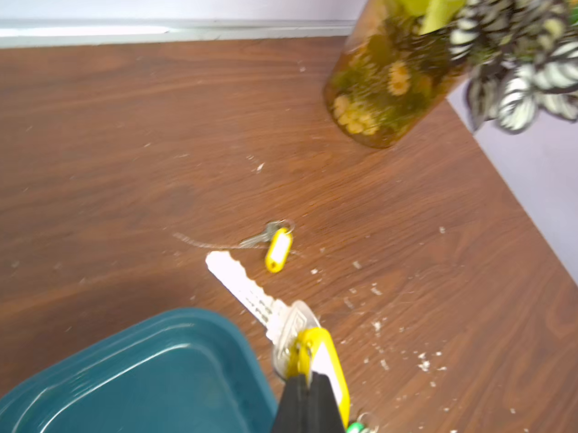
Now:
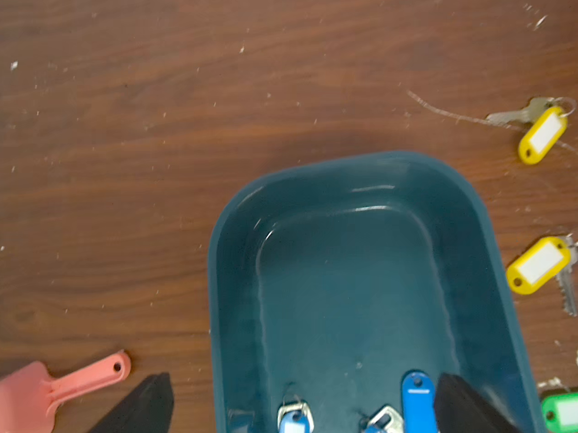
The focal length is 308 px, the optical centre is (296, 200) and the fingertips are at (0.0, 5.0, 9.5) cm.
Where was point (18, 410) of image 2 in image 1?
out of view
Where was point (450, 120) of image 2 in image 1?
[213, 250]
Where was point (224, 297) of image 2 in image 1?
out of view
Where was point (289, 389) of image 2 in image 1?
out of view
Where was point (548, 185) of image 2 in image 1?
[290, 284]
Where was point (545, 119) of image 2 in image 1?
[277, 237]
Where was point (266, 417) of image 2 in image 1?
out of view
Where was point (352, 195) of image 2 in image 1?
[135, 351]
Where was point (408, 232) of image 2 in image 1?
[198, 363]
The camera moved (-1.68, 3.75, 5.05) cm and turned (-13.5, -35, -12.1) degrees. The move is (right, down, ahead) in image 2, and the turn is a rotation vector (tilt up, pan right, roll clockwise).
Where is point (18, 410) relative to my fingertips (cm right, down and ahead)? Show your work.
Match in image 1: out of view, so can't triangulate
Depth ≈ 22.4 cm
Right of the camera ≈ -20.4 cm
Down from the camera ≈ 14.3 cm
Offset = (right, down, depth) − fingertips = (-20.4, 14.3, 22.4) − (0.0, 5.0, 9.5) = (-20.4, 9.3, 12.9) cm
Between the fingers? no
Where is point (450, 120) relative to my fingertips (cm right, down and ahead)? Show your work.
Match in image 1: (213, 250)
Lens distortion: small, but non-square pixels can throw off triangulation
Depth ≈ 25.4 cm
Right of the camera ≈ 12.7 cm
Down from the camera ≈ -6.3 cm
Offset = (right, down, depth) − fingertips = (12.7, -6.3, 25.4) − (0.0, 5.0, 9.5) = (12.7, -11.3, 15.9) cm
Between the fingers? no
